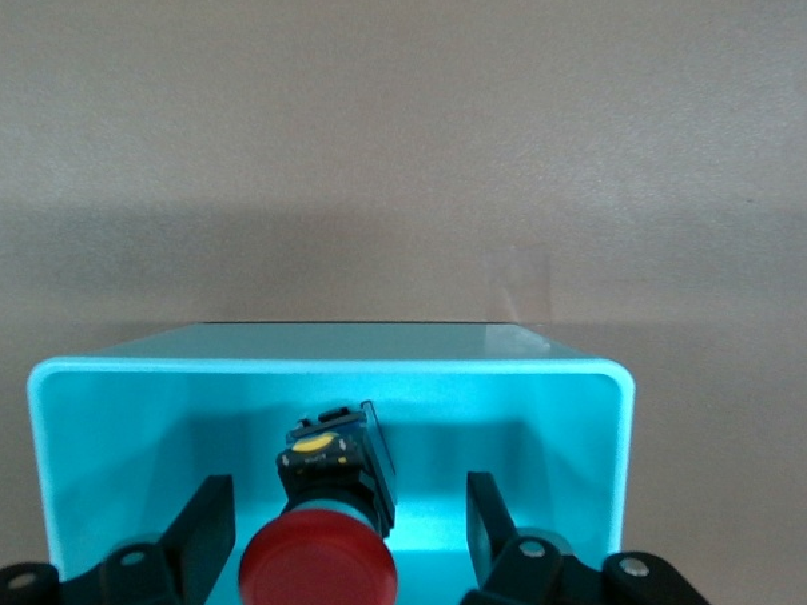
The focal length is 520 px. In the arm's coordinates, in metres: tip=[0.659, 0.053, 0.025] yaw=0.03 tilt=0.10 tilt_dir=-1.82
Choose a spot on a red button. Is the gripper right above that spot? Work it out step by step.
Red button: at (319, 574)
Spot straight below the gripper: (351, 495)
Offset right in the image ≈ -0.004 m
Offset up in the image ≈ 0.004 m
Image right, in the arm's axes = (cos(yaw), sin(yaw)) = (cos(0.03), sin(0.03)) = (1.000, 0.030)
Image up, in the arm's axes = (-sin(yaw), cos(yaw)) = (-0.030, 1.000)
Move = offset right × image right + offset up × image up = -0.004 × (1.000, 0.030) + 0.004 × (-0.030, 1.000) = (-0.004, 0.004) m
Target = tip + move = (0.659, 0.053) + (-0.004, 0.004) = (0.655, 0.057) m
Length of the move = √((-0.004)² + 0.004²) = 0.006 m
Lined up (within 0.02 m)? 0.006 < 0.02, so yes
